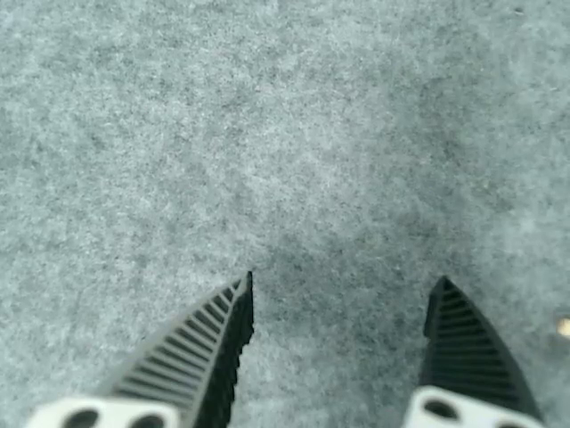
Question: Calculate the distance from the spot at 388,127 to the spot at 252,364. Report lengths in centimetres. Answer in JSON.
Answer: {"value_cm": 10.0}

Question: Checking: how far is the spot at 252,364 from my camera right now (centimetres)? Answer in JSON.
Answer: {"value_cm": 14.2}

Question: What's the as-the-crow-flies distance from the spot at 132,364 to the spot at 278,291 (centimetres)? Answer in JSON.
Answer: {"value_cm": 6.7}

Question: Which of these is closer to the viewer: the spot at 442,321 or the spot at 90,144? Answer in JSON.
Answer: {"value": "spot at 442,321"}

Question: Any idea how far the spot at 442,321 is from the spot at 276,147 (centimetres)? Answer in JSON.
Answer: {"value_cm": 8.3}

